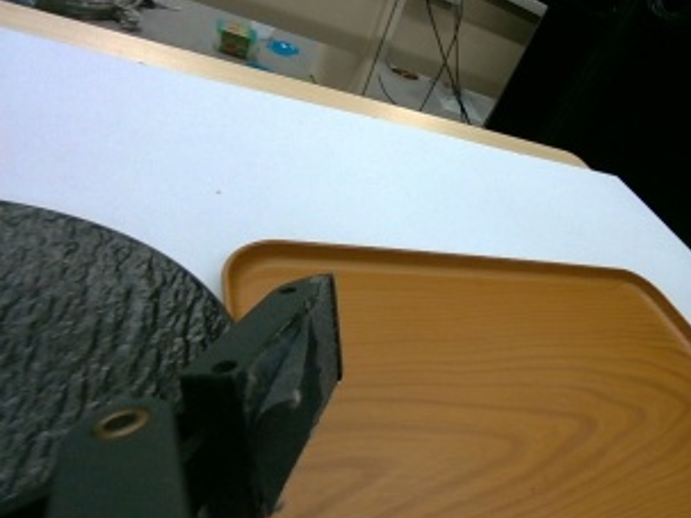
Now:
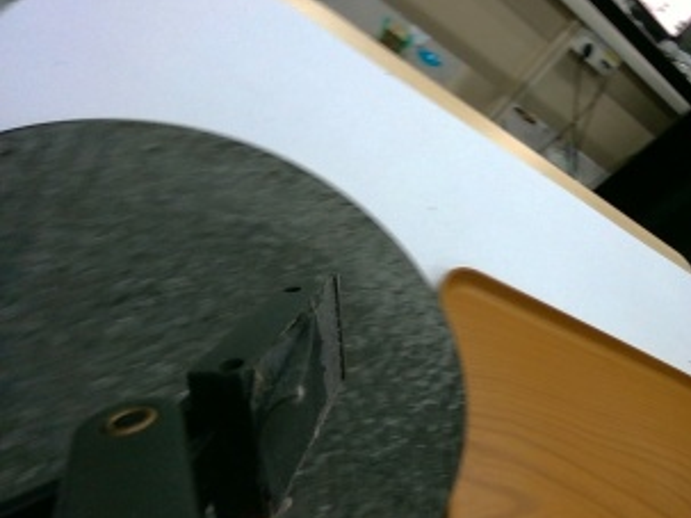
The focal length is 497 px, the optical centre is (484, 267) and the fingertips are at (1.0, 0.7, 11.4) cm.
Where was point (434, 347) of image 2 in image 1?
[208, 342]
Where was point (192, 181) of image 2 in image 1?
out of view
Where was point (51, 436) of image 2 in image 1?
out of view
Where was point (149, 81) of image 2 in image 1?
out of view
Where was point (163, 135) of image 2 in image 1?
out of view
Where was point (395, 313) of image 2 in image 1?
[154, 320]
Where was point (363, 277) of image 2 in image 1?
[99, 294]
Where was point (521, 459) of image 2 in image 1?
[367, 422]
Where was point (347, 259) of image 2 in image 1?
[74, 279]
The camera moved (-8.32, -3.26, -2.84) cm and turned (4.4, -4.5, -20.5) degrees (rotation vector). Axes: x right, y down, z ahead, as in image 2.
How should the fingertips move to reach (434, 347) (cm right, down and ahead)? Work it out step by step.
In image 1: (208, 342)
Lens distortion: small
Corrected for the turn = (208, 342) rotated by (-4.4, 4.5, 20.5) degrees = (240, 285)
Shift in x = 240 - 434 = -194 px
Pixels from centre = 240 - 484 = -244 px
Depth = (focal length * move right - pixels from centre * move ahead) / shift = (497 * (-8.32) - (-244) * (-2.84)) / (-194) = (-4135.04 - 692.96) / (-194) = -4828 / (-194) = 24.9 cm
Right of the camera = (x - centre x) * depth / focal length = (434 - 484) * 24.9 / 497 = -2.5 cm
Down from the camera = (y - centre y) * depth / focal length = (347 - 267) * 24.9 / 497 = 4.0 cm
From the fingertips = (right, down, depth) - fingertips = (-2.5, 4.0, 24.9) - (1.0, 0.7, 11.4) = (-3.5, 3.3, 13.5) cm
Would the fingertips close on that exact spot? no
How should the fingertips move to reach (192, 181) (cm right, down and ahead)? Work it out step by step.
In image 1: out of view, so can't triangulate
Depth by eye ≈ 21.6 cm
Right of the camera = (x - centre x) * depth / focal length = (192 - 484) * 21.6 / 497 = -12.7 cm
Down from the camera = (y - centre y) * depth / focal length = (181 - 267) * 21.6 / 497 = -3.7 cm
From the fingertips = (right, down, depth) - fingertips = (-12.7, -3.7, 21.6) - (1.0, 0.7, 11.4) = (-13.7, -4.4, 10.2) cm
Would the fingertips close on that exact spot? no
